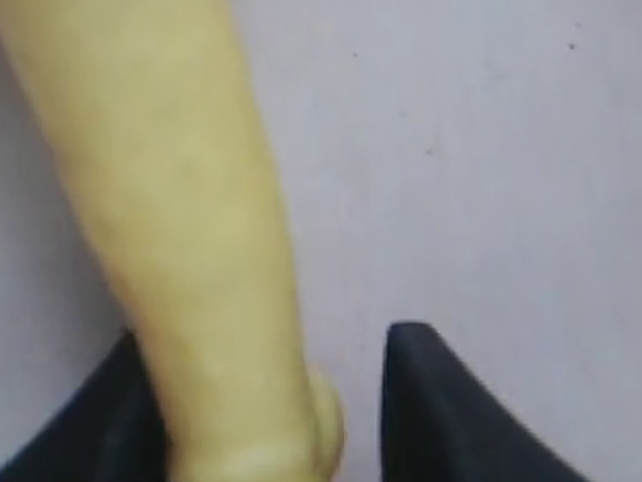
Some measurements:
Is the spot at <499, 454> less than 40 millimeters from the camera? Yes or no?
Answer: No.
Please determine how far apart the spot at <321, 59> and the spot at <183, 348> are. Tell me briefly.
Answer: They're about 72 millimeters apart.
Does the spot at <321, 59> sit beyond the 200 millimeters mark from the camera? Yes or no?
Answer: No.
Please verify whether the lens is less than 120 millimeters from the spot at <380, 238>. Yes or no?
Answer: No.
